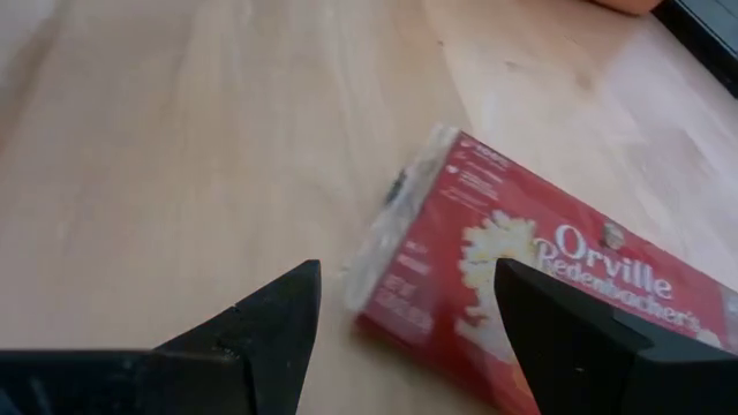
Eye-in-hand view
[request] What does the arm have to do, in the gripper's frame, to bring its fingertips to the popcorn bag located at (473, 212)? Answer in a sentence.
[reply] Shift 2.7cm right, 0.6cm up and 3.3cm forward.
